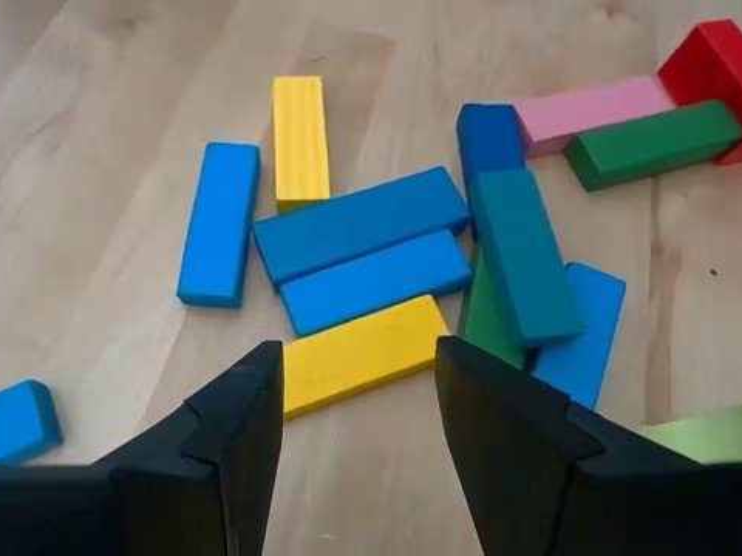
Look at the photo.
(1) how far is the hand from the yellow bar at <360, 354> at the finger tips
I need it in meters. Digits only.
Solution: 0.079
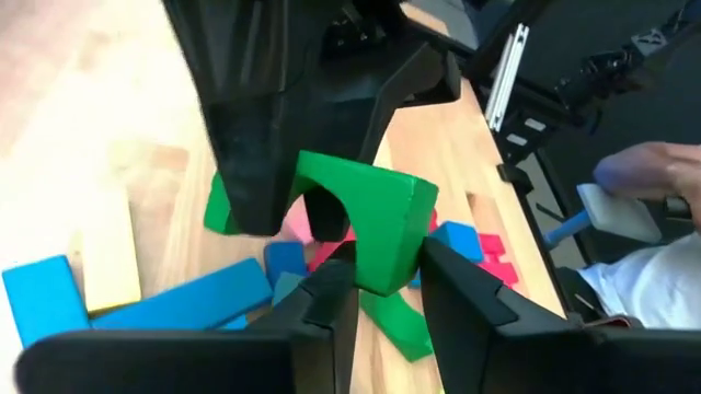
(2) how far is the hand from the green arch block at <378, 213> at the finger tips
I need it in meters. Digits only.
Solution: 0.030
